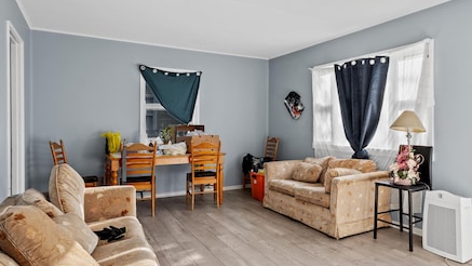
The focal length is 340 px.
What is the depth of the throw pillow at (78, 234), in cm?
197.7
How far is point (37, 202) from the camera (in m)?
1.998
